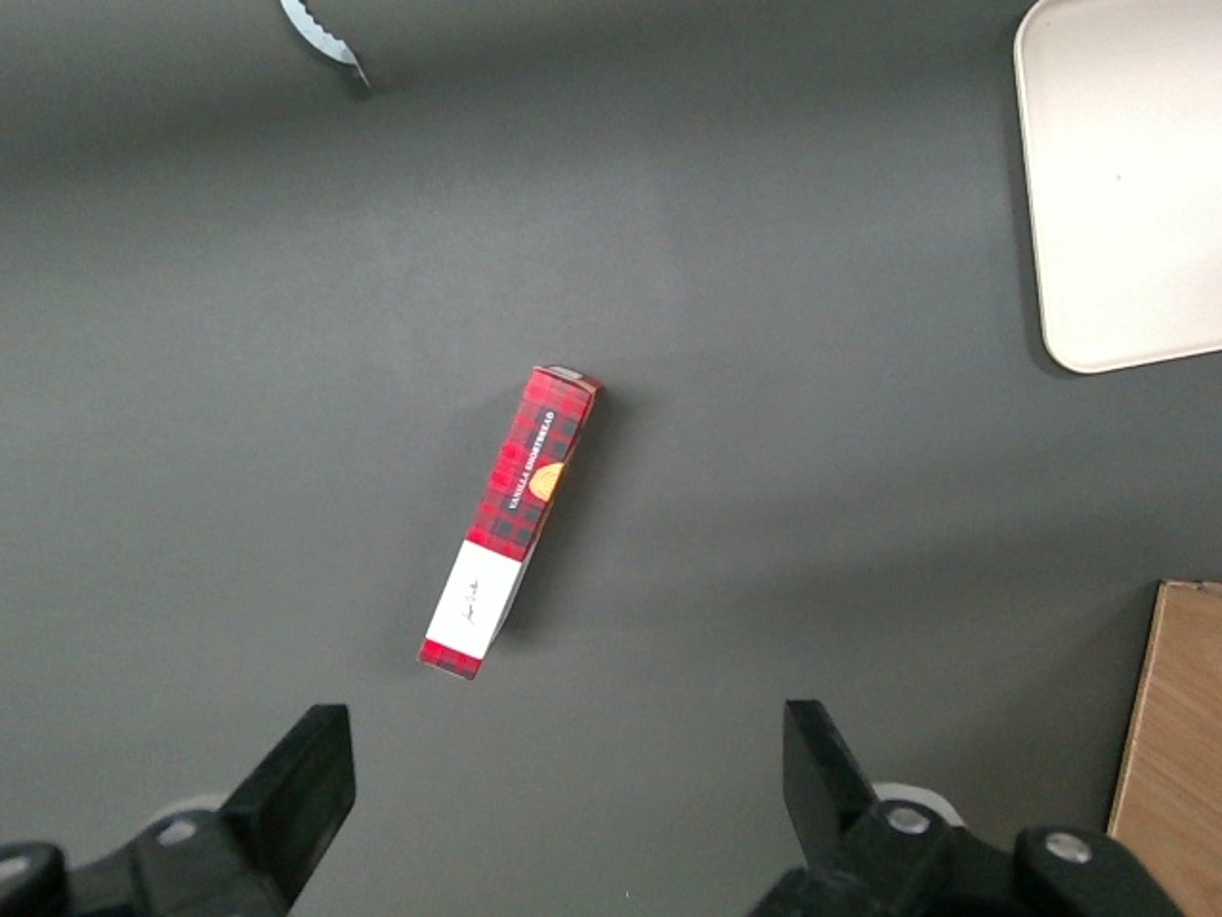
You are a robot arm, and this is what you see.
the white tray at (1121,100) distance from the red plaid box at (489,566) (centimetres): 55.0
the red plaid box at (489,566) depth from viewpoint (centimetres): 48.9
